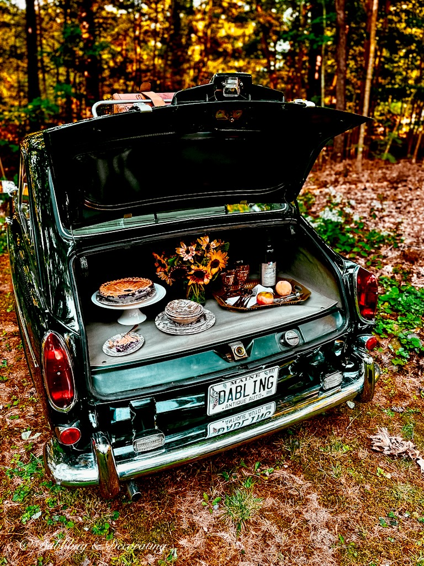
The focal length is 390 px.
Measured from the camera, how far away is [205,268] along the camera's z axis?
2.61m

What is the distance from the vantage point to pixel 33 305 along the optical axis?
2057mm

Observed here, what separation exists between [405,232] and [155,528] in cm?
507

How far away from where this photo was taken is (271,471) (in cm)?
236

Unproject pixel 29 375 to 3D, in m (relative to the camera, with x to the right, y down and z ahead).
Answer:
(-1.50, 0.75, 3.19)

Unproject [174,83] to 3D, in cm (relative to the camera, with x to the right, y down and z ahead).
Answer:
(-123, -656, 1281)

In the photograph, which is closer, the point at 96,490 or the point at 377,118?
the point at 96,490

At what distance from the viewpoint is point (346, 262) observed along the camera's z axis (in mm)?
2447

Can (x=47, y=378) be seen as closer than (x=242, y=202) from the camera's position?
Yes

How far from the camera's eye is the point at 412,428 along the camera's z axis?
268cm

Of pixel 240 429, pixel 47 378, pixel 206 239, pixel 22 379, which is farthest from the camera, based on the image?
pixel 22 379

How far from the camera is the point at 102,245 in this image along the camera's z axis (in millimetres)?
2174

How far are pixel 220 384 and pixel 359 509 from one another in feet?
3.59

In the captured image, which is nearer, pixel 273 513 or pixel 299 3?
pixel 273 513

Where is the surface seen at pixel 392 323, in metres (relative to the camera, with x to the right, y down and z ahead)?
(1.74, 0.39, 3.75)

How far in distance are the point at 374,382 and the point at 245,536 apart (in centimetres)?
112

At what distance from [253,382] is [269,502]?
2.42 feet

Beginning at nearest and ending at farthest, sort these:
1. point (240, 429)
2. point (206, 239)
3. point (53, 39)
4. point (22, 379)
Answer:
1. point (240, 429)
2. point (206, 239)
3. point (22, 379)
4. point (53, 39)

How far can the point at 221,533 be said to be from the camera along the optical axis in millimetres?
2021

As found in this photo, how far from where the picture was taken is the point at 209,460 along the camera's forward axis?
2.43 m

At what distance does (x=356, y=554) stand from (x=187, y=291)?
5.64ft

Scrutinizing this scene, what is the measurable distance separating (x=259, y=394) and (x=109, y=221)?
52.0 inches

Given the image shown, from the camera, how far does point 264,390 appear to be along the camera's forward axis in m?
2.06
